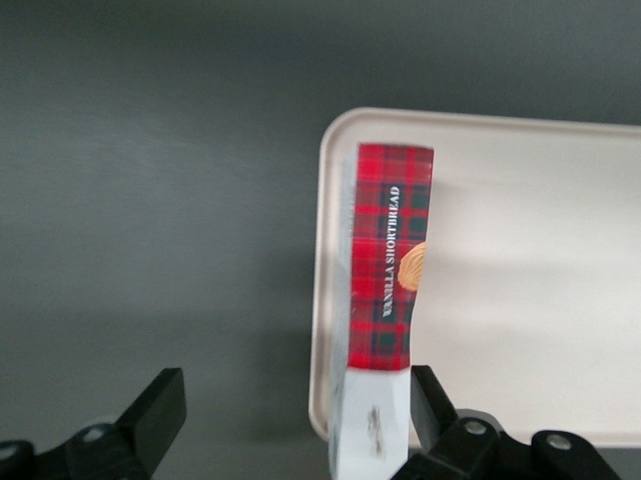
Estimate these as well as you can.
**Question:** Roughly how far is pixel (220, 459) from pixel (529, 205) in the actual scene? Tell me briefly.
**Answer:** Roughly 32.9 centimetres.

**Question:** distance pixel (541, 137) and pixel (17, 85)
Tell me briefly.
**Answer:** ~39.6 centimetres

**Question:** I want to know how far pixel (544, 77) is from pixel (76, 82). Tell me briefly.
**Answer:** About 35.6 centimetres.

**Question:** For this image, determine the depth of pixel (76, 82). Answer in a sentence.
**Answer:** It's about 28.1 centimetres away.

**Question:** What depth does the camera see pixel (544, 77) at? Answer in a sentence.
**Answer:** Pixel (544, 77) sits about 30.6 centimetres away.

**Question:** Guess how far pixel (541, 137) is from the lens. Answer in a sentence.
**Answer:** It's about 30.9 centimetres away.

